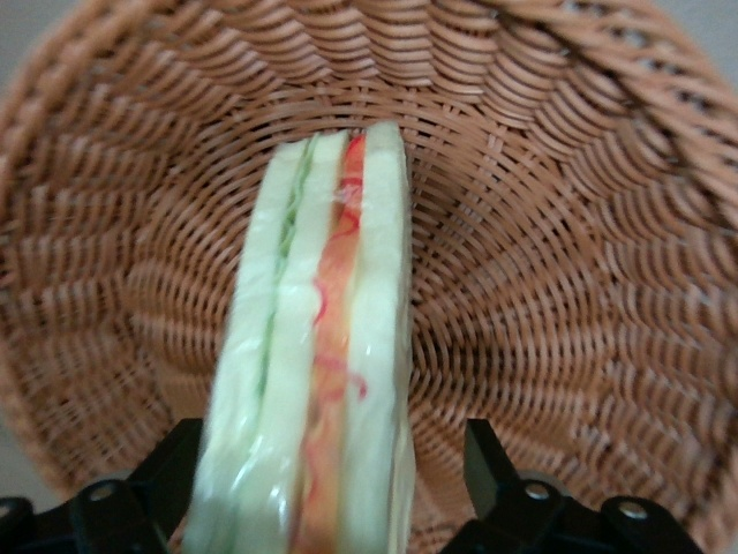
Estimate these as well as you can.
fingertip-to-triangular white-bread sandwich @ column 317, row 380 displacement: 0.2 cm left / 3.5 cm up / 4.4 cm back
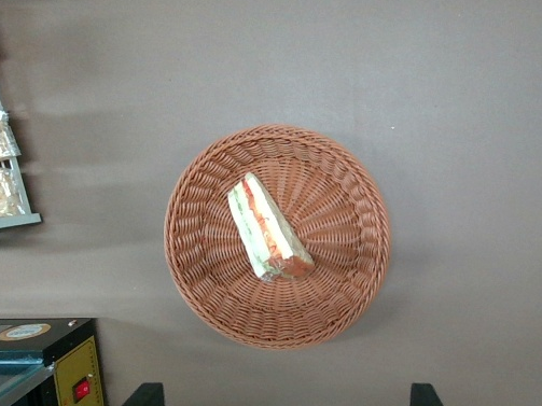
fingertip-to-sandwich displacement: 5.0 cm left / 2.8 cm up / 33.8 cm forward
